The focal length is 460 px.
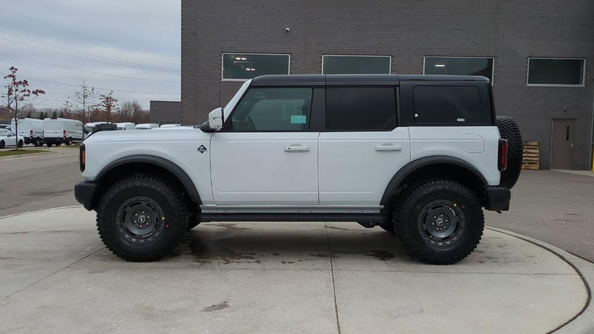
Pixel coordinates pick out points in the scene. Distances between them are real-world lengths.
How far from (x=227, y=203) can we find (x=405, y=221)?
2.00 metres

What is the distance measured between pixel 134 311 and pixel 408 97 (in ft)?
11.8

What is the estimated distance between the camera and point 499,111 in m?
19.3

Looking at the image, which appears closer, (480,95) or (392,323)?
(392,323)

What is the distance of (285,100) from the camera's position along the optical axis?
5.34 meters

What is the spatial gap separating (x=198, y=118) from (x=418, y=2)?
10.1 metres

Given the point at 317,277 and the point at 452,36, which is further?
the point at 452,36

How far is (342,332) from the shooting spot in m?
3.46

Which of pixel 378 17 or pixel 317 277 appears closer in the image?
pixel 317 277

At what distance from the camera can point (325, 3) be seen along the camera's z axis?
18625 millimetres

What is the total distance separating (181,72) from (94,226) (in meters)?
12.4

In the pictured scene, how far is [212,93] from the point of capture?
1881 cm

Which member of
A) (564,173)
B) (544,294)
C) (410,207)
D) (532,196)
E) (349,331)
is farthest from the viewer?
(564,173)

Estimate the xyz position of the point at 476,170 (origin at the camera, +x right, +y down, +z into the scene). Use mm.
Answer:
(1986, 42, 5109)

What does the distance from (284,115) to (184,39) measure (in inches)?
580

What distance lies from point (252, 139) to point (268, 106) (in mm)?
451

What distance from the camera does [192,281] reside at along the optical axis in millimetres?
4578

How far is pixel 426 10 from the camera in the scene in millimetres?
18625

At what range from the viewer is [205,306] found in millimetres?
3930

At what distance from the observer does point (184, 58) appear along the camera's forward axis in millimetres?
18703

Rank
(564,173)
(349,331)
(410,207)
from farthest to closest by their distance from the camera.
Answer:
1. (564,173)
2. (410,207)
3. (349,331)

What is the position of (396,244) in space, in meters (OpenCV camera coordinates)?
(1.36, 1.06, 6.30)

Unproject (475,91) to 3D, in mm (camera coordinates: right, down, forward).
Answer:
(2041, -860, 5285)
